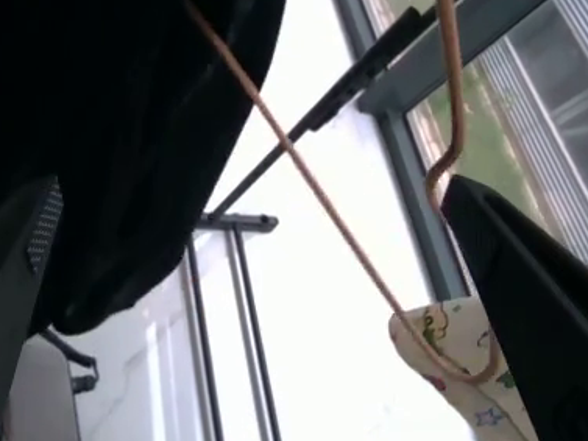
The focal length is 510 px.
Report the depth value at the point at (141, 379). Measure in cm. 112 cm
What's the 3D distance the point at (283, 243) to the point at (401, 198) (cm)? 59 cm
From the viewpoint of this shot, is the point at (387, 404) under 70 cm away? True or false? false
